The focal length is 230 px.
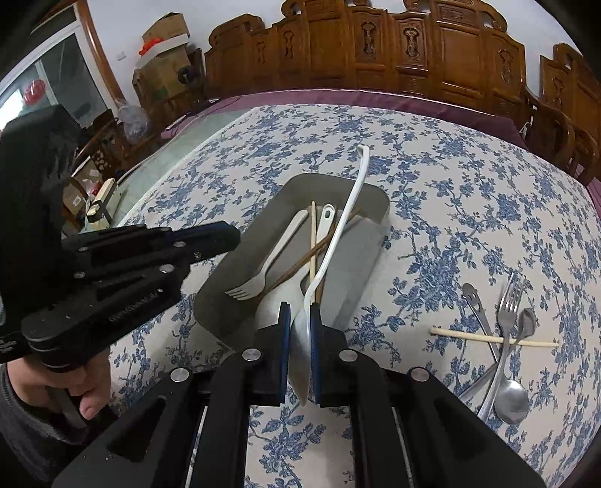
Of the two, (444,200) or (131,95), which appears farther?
(131,95)

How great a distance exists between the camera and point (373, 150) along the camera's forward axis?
36.9 cm

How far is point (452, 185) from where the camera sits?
28.5 centimetres

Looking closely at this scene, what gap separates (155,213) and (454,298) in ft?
1.671

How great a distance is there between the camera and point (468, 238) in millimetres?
230

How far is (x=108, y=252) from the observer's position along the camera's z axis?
0.362ft

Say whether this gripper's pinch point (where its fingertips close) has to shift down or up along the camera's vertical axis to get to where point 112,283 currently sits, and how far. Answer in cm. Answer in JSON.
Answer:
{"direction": "up", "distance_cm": 2.3}

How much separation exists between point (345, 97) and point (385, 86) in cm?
24.6

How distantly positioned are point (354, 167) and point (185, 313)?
32.5cm

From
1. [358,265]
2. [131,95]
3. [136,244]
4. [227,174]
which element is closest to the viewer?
[136,244]

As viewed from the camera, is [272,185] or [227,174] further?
[227,174]

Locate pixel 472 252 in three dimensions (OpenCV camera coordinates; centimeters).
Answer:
(20.5, -0.1, 21.7)

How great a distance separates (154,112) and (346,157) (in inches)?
68.00

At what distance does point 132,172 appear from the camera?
60.6cm

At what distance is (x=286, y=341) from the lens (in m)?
0.089

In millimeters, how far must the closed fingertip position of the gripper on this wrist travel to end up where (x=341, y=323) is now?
95

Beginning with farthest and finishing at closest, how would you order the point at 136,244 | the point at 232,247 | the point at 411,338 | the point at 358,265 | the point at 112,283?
the point at 358,265, the point at 411,338, the point at 232,247, the point at 136,244, the point at 112,283

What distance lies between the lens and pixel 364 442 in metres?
0.042

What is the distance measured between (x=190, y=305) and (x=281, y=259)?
0.415 feet

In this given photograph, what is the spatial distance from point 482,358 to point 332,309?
16.4 cm

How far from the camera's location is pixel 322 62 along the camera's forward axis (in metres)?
0.949

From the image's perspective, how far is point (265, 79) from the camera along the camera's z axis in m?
1.184

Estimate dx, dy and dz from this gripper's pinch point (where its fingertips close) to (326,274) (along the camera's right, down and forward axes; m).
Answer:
(0.028, -0.014, 0.114)

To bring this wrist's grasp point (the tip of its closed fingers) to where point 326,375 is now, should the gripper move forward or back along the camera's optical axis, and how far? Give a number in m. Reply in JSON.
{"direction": "back", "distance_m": 0.057}

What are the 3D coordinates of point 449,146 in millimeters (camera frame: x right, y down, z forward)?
(294, -208, 346)

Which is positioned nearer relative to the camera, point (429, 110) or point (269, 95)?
point (429, 110)

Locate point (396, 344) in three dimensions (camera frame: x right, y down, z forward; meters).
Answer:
(0.088, 0.083, 0.186)
